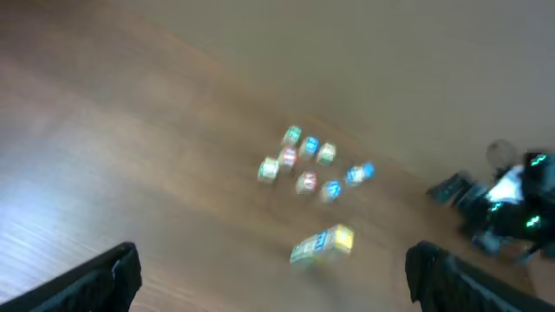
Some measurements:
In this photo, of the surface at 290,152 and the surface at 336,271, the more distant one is the surface at 290,152.
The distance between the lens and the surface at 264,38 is 64.2cm.
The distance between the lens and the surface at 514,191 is 43.7cm.
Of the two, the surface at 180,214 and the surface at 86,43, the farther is the surface at 86,43.
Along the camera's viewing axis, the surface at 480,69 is 58.5cm out.
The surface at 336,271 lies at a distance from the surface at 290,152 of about 28.1cm.
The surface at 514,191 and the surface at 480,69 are 28.6cm apart.
